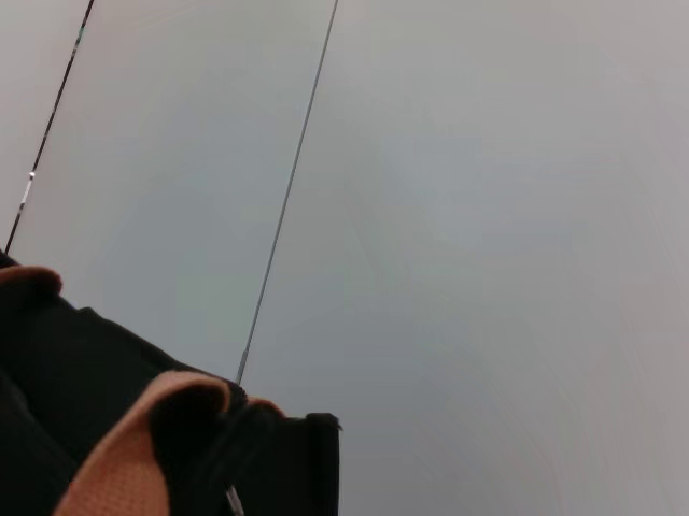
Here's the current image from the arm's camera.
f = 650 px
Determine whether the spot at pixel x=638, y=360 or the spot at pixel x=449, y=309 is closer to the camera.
the spot at pixel x=638, y=360
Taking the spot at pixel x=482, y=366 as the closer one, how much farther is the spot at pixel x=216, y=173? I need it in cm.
18.5 centimetres
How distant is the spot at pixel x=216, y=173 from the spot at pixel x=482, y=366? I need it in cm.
33.6 centimetres
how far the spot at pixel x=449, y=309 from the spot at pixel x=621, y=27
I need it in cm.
24.1 centimetres
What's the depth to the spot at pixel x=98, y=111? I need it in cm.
78.5 centimetres
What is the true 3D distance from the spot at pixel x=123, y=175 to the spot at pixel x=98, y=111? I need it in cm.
11.7 centimetres
